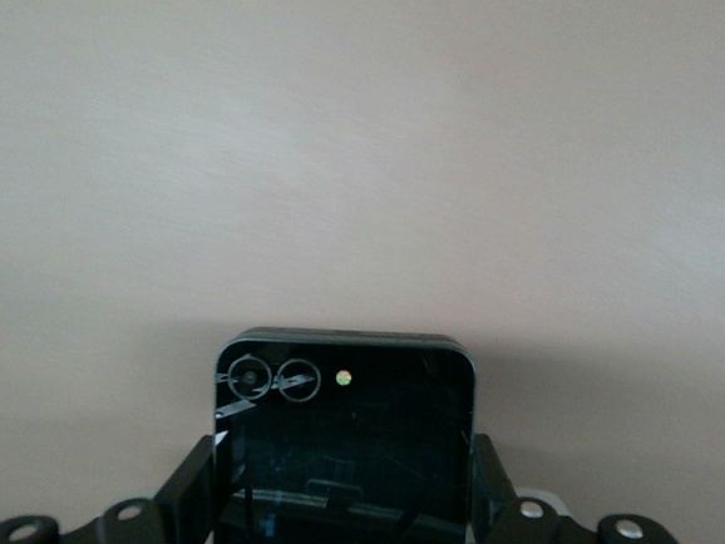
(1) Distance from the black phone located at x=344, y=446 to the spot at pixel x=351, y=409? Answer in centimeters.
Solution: approx. 1.0 centimeters
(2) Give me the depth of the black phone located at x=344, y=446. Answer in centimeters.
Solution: approx. 13.1 centimeters
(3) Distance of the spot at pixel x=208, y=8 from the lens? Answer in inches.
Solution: approx. 7.4 inches
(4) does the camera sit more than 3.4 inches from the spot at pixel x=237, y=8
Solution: yes
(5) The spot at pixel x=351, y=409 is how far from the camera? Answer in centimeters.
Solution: approx. 13.1 centimeters
